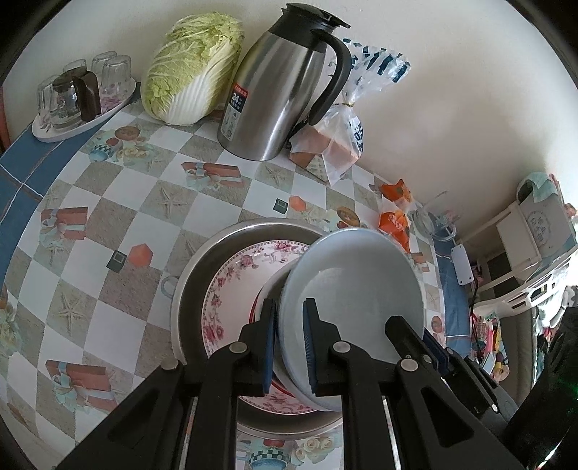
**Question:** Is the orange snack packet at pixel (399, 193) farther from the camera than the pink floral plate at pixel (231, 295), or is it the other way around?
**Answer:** The orange snack packet

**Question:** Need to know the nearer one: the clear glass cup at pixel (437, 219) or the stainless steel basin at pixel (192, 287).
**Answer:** The stainless steel basin

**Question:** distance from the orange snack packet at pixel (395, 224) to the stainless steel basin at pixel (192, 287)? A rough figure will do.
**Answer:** 0.37 m

